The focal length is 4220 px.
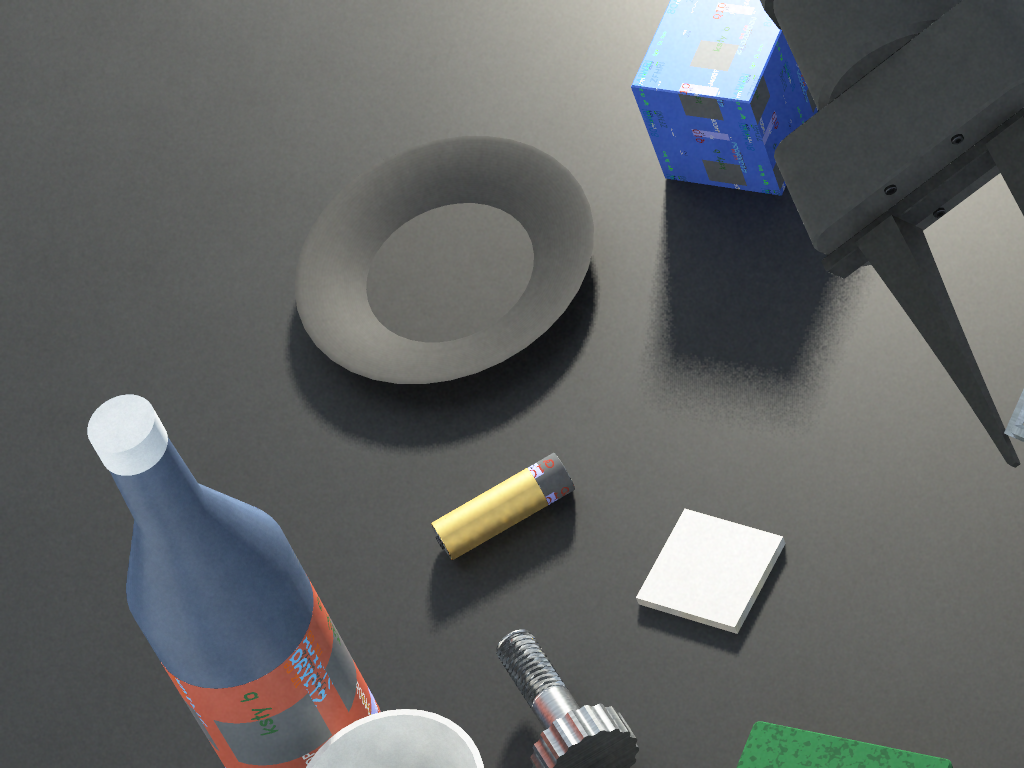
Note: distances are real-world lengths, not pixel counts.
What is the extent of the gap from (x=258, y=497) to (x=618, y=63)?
31.1cm

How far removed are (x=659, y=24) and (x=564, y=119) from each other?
0.339 ft

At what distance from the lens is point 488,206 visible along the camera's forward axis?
86.32 inches

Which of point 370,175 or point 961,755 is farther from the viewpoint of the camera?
point 370,175

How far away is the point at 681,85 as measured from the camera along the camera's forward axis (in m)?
2.11

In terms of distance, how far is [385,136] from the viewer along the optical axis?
88.42 inches

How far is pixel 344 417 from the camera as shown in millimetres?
2140

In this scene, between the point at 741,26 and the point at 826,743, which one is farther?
the point at 741,26

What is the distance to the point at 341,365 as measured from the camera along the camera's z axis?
7.019 feet

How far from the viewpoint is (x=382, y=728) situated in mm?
1910

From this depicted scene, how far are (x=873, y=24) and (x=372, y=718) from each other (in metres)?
0.44

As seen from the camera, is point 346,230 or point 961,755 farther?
point 346,230

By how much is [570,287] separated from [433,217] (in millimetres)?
104

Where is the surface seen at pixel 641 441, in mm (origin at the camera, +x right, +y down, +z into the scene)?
(64, 28, 2082)

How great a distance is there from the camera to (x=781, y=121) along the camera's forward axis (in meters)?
2.13

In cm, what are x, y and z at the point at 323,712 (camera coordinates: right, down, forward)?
(-8.5, 14.9, 191.1)

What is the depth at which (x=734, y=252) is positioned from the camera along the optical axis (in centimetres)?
213.6
